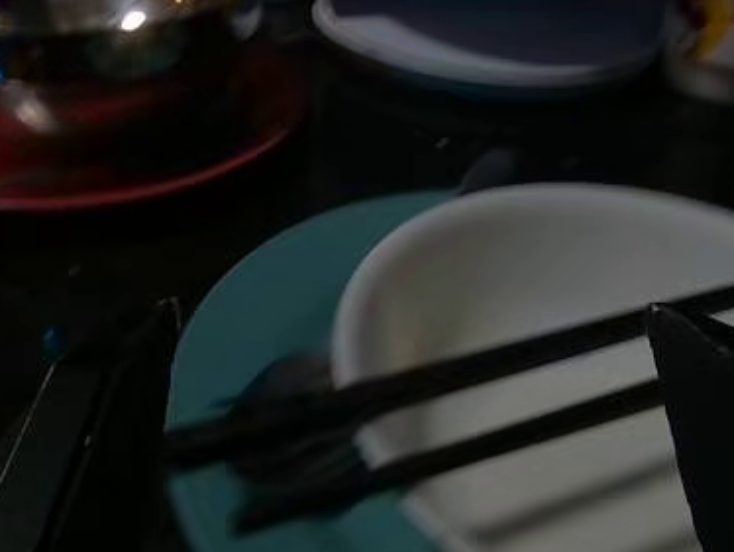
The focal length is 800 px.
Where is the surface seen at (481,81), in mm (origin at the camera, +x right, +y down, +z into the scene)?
(63, -109, 434)

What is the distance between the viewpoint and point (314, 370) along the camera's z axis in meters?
0.236

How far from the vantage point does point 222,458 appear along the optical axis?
0.468ft

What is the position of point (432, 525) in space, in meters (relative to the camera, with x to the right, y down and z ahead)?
(0.011, 0.044, 0.146)

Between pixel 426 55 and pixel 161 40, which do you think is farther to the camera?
pixel 426 55

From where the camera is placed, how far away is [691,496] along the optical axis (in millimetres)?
97

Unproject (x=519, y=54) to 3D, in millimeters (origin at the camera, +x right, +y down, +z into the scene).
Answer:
(87, -128, 445)

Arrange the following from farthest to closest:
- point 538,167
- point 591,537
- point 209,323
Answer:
1. point 538,167
2. point 209,323
3. point 591,537

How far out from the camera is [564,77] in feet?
1.422

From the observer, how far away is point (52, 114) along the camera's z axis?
0.295 m

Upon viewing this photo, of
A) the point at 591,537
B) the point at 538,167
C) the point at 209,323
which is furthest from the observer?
the point at 538,167

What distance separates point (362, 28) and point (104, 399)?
1.428ft

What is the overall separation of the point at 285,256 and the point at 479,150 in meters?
0.153

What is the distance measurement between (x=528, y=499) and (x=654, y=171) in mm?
231

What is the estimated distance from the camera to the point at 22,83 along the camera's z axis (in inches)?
11.19

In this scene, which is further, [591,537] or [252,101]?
[252,101]

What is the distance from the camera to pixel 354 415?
15.3cm

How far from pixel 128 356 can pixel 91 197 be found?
9.13 inches

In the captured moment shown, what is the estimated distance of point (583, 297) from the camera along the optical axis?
231mm

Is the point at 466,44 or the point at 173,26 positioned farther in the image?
the point at 466,44

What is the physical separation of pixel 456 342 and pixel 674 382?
12.2cm

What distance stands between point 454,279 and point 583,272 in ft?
0.130

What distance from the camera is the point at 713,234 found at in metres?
0.228
